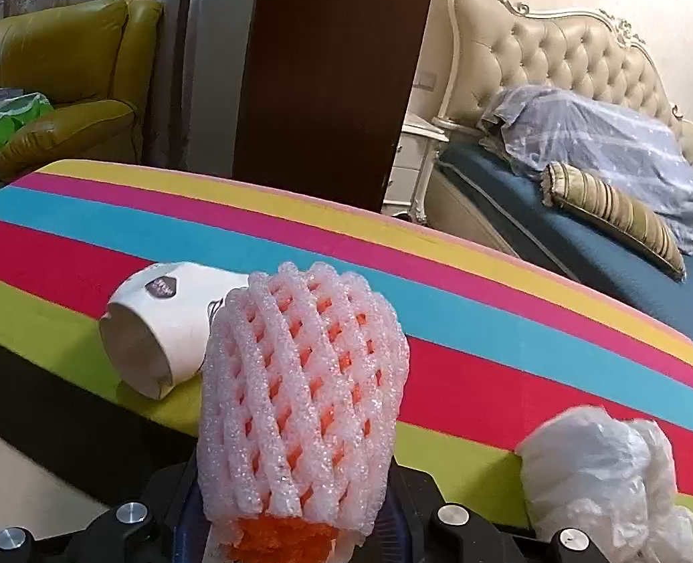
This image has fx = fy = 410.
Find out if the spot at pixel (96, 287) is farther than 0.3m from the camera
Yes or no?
No

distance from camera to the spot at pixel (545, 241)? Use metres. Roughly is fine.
1.1m

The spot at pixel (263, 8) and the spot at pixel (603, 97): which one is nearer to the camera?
The spot at pixel (263, 8)

